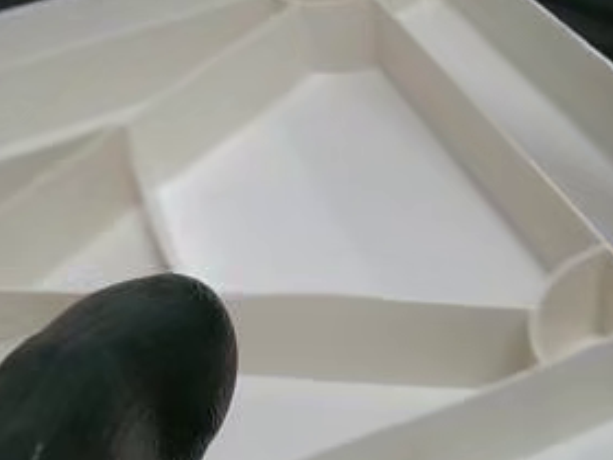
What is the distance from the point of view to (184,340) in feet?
0.289

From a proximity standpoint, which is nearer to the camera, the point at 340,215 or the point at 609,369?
the point at 609,369

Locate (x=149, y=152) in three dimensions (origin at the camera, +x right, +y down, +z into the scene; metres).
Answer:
(-0.051, -0.026, 0.307)

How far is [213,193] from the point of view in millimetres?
301

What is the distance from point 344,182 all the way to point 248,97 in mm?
64

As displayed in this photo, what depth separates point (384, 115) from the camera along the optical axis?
1.048ft

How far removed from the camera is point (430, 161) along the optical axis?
290mm

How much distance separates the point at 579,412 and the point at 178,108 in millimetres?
185

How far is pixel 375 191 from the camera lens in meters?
0.282

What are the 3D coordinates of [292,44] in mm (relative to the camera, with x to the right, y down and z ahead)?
(-5, -70, 345)

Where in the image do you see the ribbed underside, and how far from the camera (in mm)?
[340, 200], 283 mm

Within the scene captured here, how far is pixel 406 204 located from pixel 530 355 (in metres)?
0.079

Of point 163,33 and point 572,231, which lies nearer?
point 572,231

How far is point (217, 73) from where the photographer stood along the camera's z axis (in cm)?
32.7

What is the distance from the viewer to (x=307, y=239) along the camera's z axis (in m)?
0.270

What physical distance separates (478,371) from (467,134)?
9.6 centimetres

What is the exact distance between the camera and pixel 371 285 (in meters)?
0.245

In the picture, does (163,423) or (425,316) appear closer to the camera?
(163,423)
